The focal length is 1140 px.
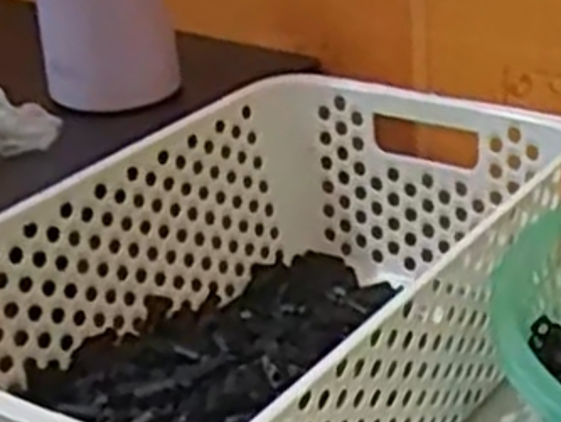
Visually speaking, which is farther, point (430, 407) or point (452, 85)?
point (452, 85)

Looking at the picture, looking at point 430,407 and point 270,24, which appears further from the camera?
point 270,24

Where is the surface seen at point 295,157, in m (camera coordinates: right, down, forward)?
(0.009, -0.031, 0.672)

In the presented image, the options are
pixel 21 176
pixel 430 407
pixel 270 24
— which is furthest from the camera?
pixel 270 24

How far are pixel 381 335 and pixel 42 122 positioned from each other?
0.254 meters

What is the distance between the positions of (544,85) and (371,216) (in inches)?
4.99

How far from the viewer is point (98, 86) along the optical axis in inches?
26.35

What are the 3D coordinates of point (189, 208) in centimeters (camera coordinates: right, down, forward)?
(-4.8, -0.1, 63.1)

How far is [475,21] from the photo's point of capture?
2.152 ft

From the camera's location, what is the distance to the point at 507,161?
1.956 ft

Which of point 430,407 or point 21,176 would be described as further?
point 21,176

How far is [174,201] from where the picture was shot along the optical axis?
24.54 inches

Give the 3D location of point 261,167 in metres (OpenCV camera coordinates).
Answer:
(-0.010, -0.025, 0.668)

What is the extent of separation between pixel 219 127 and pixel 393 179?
0.331ft

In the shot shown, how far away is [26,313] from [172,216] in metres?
0.103

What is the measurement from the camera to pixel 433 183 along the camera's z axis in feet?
2.100

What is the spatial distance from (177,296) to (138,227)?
0.153ft

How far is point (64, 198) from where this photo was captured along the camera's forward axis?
1.844ft

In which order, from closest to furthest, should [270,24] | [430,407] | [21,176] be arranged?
[430,407], [21,176], [270,24]

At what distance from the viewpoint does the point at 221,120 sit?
64.3cm

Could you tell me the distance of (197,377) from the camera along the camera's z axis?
0.503 m

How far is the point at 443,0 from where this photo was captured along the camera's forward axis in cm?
66.5

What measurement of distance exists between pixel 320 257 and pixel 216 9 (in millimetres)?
163
